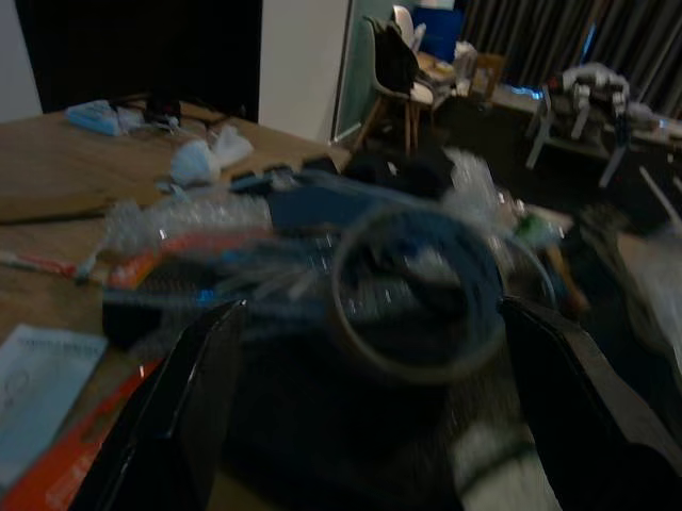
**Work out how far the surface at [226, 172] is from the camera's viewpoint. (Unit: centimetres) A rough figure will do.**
Its depth is about 51cm.

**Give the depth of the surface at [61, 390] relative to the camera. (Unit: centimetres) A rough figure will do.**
Roughly 24cm from the viewpoint.

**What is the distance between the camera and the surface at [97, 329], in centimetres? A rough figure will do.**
Looks like 27cm.

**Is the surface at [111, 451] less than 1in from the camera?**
No

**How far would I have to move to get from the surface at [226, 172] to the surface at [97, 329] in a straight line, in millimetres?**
It comes to 277mm.

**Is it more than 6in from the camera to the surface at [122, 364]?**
Yes

